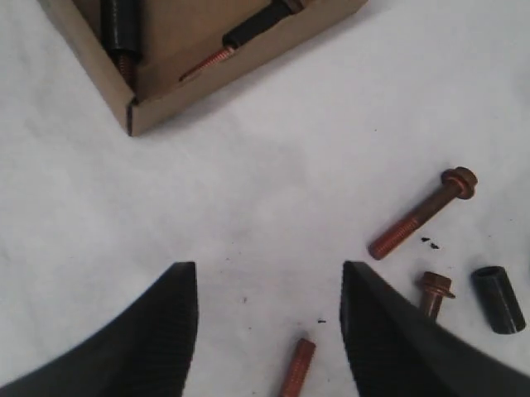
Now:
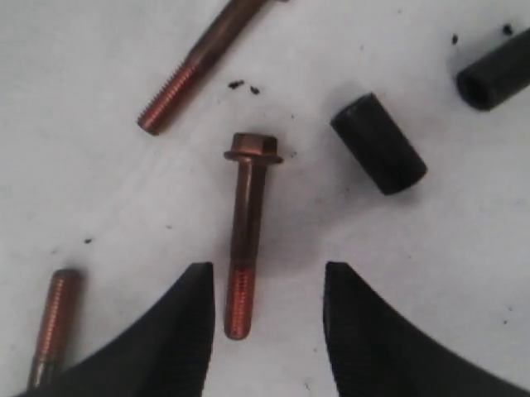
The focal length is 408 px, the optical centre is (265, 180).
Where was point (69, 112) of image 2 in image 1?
[331, 231]
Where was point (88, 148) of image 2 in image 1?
[335, 256]
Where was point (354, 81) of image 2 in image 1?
[483, 255]
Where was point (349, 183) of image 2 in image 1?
[473, 319]
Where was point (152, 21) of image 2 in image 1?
[387, 190]
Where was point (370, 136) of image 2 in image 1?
[502, 294]
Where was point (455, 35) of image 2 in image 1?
out of view
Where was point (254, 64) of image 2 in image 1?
[434, 229]
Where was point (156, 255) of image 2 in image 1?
hidden
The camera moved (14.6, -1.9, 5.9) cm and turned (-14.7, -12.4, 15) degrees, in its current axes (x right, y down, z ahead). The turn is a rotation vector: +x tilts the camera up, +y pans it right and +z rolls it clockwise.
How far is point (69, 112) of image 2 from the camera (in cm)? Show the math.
Same point in image 1: (331, 231)
Lens distortion: small
Corrected for the turn = (331, 231) rotated by (14.7, 12.4, -15) degrees = (424, 94)
Parallax in x = 424 - 69 = 355 px
Pixels from centre = 424 - 265 = 159 px
Depth = (focal length · move right - pixels from centre · move ahead) / parallax = (408 · 14.6 - 159 · 5.9) / 355 = (5956.8 - 938.1) / 355 = 5018.7 / 355 = 14.1 cm
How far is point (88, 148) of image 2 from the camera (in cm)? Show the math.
Same point in image 1: (335, 256)
Lens distortion: small
Corrected for the turn = (335, 256) rotated by (14.7, 12.4, -15) degrees = (434, 119)
Parallax in x = 434 - 88 = 346 px
Pixels from centre = 434 - 265 = 169 px
Depth = (focal length · move right - pixels from centre · move ahead) / parallax = (408 · 14.6 - 169 · 5.9) / 346 = (5956.8 - 997.1) / 346 = 4959.7 / 346 = 14.3 cm
